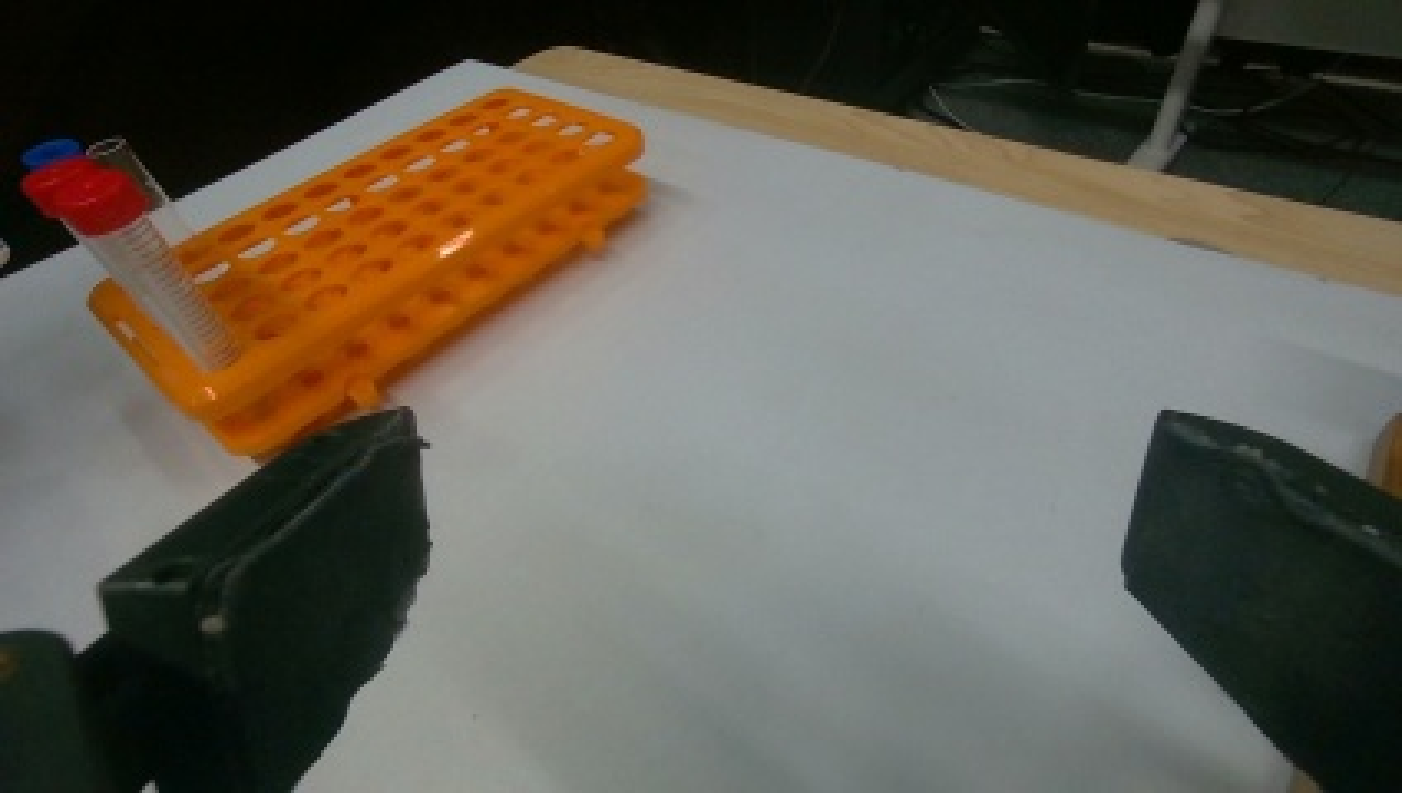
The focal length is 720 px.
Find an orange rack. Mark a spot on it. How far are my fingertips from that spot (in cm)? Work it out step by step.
Where the fingertips would meet: pixel (756, 450), depth ≈ 11.2 cm
Orange rack: pixel (378, 256), depth ≈ 31.2 cm
Ahead = object depth − fingertip depth = 31.2 − 11.2 = 20.0 cm
Right of the fingertips ≈ -14.9 cm
Down from the fingertips ≈ -7.0 cm
Straight-line distance = √(ahead² + right² + down²) = √(20.0² + (-14.9)² + (-7.0)²) = 25.9 cm
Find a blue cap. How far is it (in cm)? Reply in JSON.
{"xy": [54, 150], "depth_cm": 24.6}
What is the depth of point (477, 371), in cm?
32.4
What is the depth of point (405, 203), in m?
0.341
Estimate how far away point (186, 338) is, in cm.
25.5
